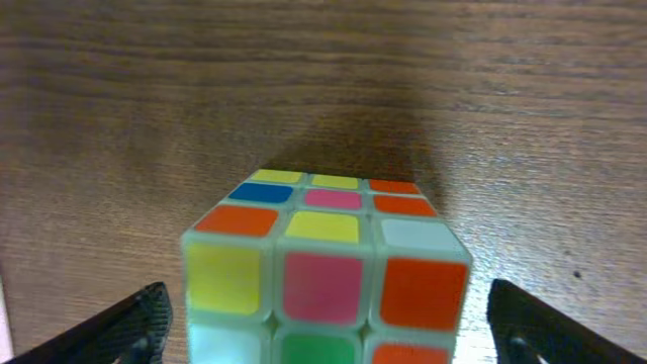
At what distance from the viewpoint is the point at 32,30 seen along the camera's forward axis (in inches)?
4.46

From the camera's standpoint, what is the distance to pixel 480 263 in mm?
121

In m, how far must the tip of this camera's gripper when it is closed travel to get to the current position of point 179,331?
0.08

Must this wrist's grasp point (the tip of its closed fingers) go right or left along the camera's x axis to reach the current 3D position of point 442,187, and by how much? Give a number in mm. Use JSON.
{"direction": "right", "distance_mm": 43}

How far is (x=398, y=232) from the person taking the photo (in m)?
0.07

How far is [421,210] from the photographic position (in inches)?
3.41

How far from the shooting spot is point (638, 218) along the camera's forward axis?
4.43 inches

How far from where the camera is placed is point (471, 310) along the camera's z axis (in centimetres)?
12.5

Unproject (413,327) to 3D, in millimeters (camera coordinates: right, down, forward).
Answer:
(19, 29, 65)

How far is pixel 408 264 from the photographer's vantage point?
0.202 feet

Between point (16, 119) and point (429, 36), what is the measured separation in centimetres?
15.1

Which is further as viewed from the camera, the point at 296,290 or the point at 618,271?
the point at 618,271

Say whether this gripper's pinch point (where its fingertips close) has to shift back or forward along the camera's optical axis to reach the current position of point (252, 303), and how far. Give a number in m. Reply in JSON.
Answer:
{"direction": "back", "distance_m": 0.029}

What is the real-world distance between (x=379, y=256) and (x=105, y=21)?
0.12 meters

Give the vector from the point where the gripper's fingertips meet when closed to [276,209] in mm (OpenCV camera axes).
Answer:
(-10, -28, -16)

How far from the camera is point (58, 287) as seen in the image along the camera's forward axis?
5.45 inches

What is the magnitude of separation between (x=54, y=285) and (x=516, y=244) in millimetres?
187

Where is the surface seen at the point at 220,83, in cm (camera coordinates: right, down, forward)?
(-3.4, -3.4, 11.3)

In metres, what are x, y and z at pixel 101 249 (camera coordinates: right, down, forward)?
(-0.089, 0.028, 0.132)

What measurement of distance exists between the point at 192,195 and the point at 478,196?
104mm

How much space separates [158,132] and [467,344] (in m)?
0.14

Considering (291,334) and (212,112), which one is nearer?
(291,334)

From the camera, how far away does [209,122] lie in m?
0.12

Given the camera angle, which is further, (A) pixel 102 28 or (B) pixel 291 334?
(A) pixel 102 28

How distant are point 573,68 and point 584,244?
2.42 inches
